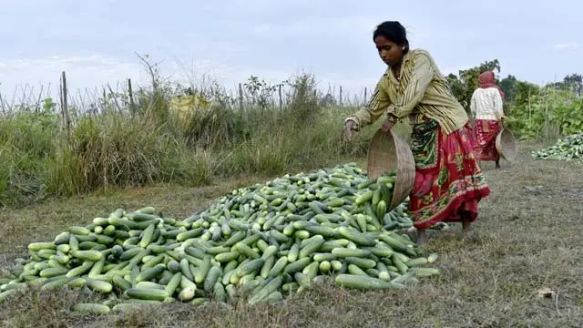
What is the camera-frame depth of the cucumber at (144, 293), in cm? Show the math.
Edges: (125, 292), (168, 295)
True span across the view ≈ 27.6 cm
Span in the image = √((168 - 125)² + (295 - 292)²) = 43 px
Focal length ≈ 550 px
Distance from the camera = focal length · true span / span in the image = 550 · 27.6 / 43 = 353.0 cm
